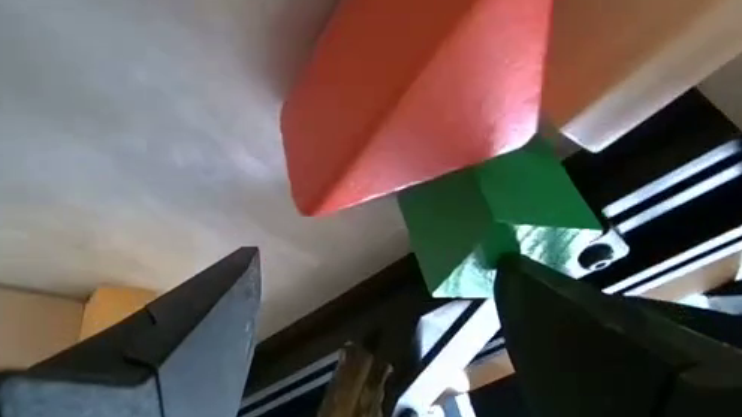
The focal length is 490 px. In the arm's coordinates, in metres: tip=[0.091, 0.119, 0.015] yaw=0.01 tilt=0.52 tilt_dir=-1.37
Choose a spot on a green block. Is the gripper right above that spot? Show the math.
Green block: pixel (503, 218)
Where the gripper would land: (363, 177)
Error right in the image ≈ 0.025 m
Error up in the image ≈ 0.013 m, ignoring height (the point only appears below the landing spot because of the viewpoint)
Image right, in the arm's axes = (cos(yaw), sin(yaw)) = (cos(0.01), sin(0.01)) = (1.000, 0.010)
Image up, in the arm's axes = (-sin(yaw), cos(yaw)) = (-0.010, 1.000)
Move = error right · image right + error up · image up = 0.025 · (1.000, 0.010) + 0.013 · (-0.010, 1.000) = (0.025, 0.013) m
Target = tip + move = (0.091, 0.119) + (0.025, 0.013) = (0.116, 0.132) m
Length of the move = √(0.025² + 0.013²) = 0.028 m
Lined up (within 0.02 m)? 0.028 ≥ 0.02, so no
